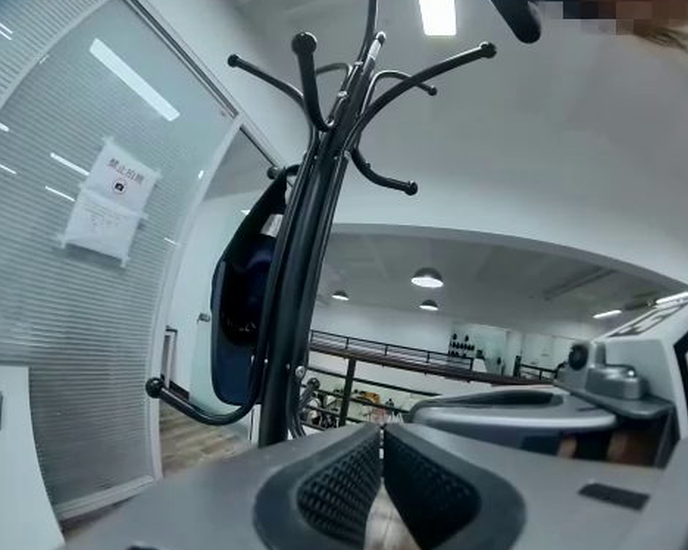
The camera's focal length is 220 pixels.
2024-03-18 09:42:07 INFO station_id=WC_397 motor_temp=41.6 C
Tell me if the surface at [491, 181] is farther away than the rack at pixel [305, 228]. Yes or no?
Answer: Yes
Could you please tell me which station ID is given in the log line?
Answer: The station ID given in the log line is WC_397.
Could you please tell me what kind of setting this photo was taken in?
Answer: It was taken indoors, in a building with white walls, ceiling lights and a railing in the background.
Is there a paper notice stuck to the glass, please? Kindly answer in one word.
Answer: Yes
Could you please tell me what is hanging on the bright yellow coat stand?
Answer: The coat stand is actually black rather than yellow, and a dark blue item is hanging on it.
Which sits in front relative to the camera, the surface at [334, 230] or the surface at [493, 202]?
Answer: The surface at [493, 202]
